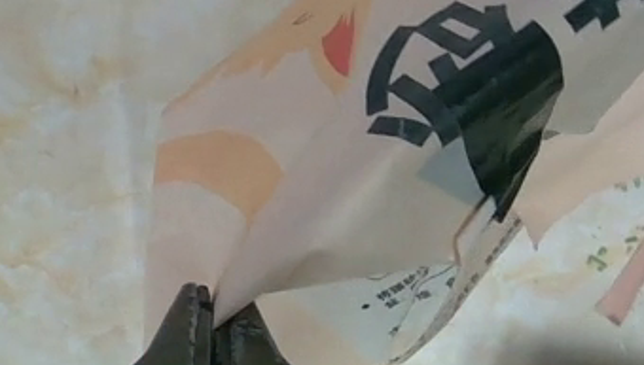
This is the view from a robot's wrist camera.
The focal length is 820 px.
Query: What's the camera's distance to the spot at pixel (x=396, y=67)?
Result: 12.8 cm
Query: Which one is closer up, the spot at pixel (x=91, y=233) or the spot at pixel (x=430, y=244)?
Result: the spot at pixel (x=430, y=244)
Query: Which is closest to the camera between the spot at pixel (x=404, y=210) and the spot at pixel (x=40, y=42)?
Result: the spot at pixel (x=404, y=210)
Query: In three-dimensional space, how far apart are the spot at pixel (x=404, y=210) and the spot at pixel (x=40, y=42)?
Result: 26.6 cm
